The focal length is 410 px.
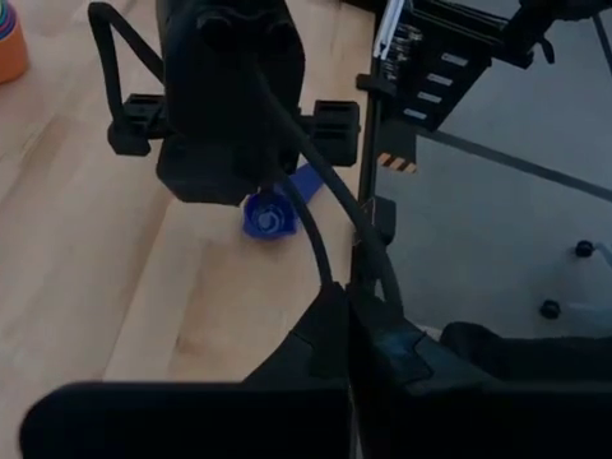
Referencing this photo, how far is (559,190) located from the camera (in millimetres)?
1932

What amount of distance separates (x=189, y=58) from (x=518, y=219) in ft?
6.146

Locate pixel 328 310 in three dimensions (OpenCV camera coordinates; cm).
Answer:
(0.5, 1.7, 8.5)

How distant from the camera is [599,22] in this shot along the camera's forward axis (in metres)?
2.907

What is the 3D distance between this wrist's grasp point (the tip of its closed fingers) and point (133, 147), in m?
0.252

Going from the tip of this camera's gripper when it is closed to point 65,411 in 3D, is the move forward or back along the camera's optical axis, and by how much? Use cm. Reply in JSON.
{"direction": "back", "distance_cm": 7.4}

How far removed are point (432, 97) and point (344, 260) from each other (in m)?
0.484

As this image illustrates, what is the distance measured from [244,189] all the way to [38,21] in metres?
0.422

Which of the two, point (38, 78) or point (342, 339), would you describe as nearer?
point (342, 339)

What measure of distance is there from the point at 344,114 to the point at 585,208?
208.1 centimetres

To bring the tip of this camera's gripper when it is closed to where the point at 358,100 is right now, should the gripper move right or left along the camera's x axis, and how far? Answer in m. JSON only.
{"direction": "right", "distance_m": 0.061}

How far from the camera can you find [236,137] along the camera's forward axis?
0.631 ft

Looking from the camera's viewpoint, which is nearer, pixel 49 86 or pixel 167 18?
pixel 167 18

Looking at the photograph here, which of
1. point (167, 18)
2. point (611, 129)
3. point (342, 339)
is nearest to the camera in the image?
point (342, 339)

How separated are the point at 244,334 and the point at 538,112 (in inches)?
92.38

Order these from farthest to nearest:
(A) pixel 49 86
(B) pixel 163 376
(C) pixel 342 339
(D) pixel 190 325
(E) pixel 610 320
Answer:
1. (E) pixel 610 320
2. (A) pixel 49 86
3. (D) pixel 190 325
4. (B) pixel 163 376
5. (C) pixel 342 339

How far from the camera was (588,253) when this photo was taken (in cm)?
175.5

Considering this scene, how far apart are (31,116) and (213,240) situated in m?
0.227

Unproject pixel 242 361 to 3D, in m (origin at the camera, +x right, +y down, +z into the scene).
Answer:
(-0.056, 0.117, 0.367)

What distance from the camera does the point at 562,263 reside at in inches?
67.41

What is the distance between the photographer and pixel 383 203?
42.5 cm

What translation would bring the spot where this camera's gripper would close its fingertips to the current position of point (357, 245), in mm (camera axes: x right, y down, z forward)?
(43, -3, 325)

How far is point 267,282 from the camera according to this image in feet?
1.338

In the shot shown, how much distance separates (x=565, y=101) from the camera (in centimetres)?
231.2

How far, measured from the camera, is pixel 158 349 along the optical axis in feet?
1.159

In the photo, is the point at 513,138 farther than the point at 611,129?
No

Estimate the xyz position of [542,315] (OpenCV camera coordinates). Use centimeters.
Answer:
(90.8, 33.0, 155.8)
